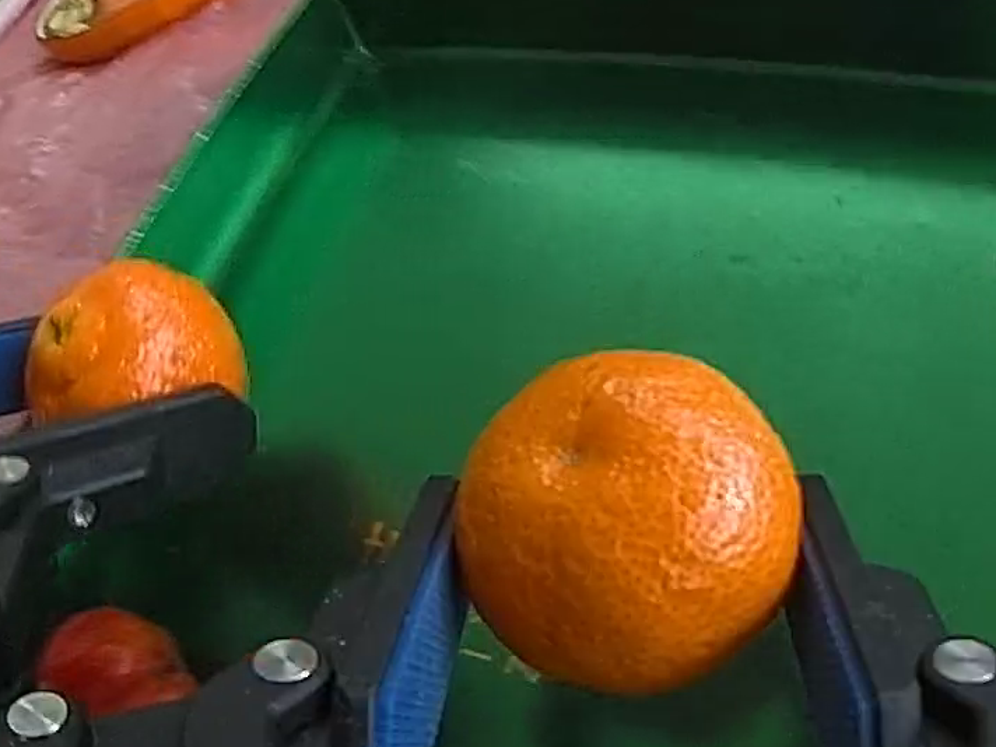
To reach the small orange at (x=628, y=512) in this image, which way should the green tray at (x=884, y=197) go vertically?

Down

From the viewpoint of the camera, is the green tray at (x=884, y=197) to the right or left of the small orange at (x=628, y=512)?

Right

The small orange at (x=628, y=512) is the goal; which way does the green tray at (x=884, y=197) move relative to the camera: farther or closer?

Closer

